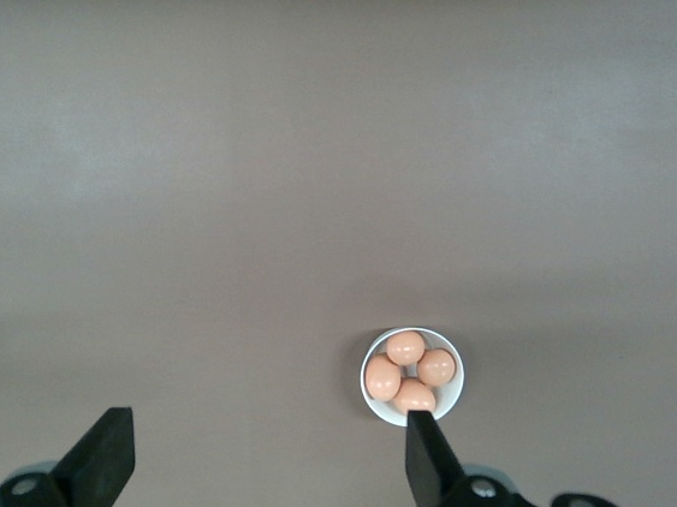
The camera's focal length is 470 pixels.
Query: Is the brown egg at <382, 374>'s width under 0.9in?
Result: No.
